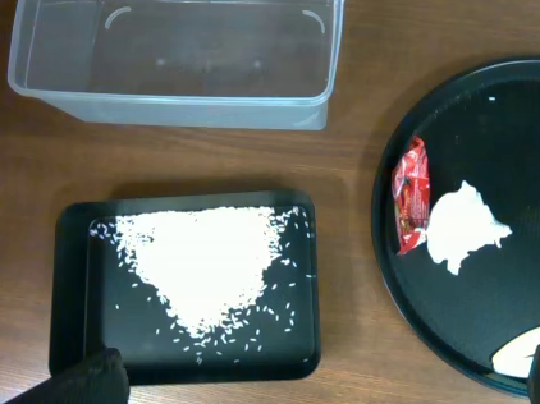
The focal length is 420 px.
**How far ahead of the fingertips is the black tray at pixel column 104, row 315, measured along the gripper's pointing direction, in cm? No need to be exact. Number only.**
28

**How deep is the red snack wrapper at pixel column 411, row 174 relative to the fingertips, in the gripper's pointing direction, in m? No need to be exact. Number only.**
0.33

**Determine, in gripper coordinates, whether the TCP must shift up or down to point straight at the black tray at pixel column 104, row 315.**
down

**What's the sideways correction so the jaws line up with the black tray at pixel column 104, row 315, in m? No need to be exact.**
left: 0.24

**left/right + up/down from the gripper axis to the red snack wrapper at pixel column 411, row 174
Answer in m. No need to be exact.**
right: 0.08 / down: 0.07

